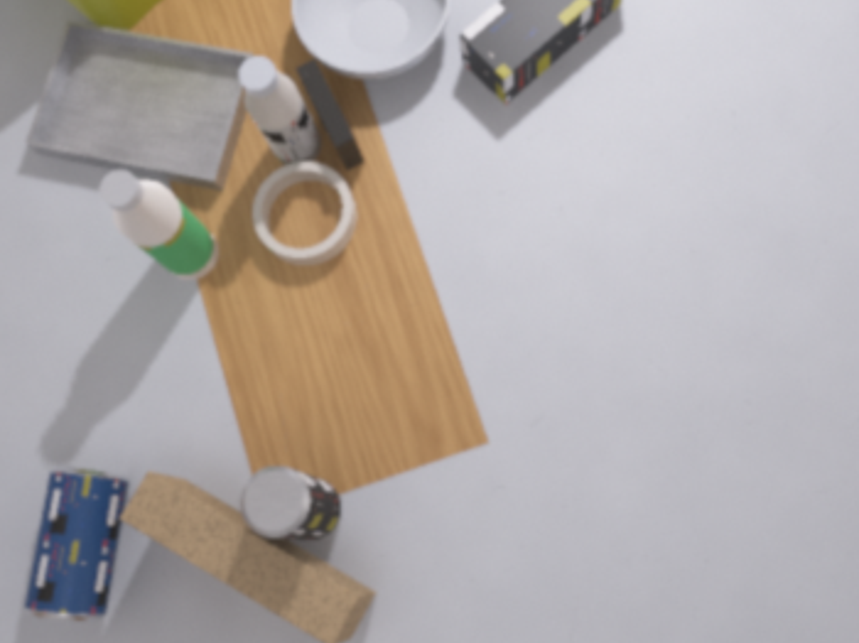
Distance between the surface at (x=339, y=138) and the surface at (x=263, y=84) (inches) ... 3.9 inches
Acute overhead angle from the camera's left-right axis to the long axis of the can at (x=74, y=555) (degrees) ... 84 degrees
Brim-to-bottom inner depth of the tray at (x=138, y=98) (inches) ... 0.9 inches
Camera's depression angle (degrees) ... 75 degrees
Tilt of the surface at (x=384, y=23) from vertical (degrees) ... 90 degrees
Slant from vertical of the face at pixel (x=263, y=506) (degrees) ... 90 degrees
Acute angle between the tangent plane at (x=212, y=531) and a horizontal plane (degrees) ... 1 degree
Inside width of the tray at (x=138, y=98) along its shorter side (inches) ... 4.9 inches
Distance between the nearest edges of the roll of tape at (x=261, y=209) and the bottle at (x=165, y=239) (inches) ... 1.7 inches
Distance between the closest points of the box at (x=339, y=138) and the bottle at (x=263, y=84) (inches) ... 0.3 inches
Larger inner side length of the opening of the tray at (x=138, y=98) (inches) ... 7.3 inches
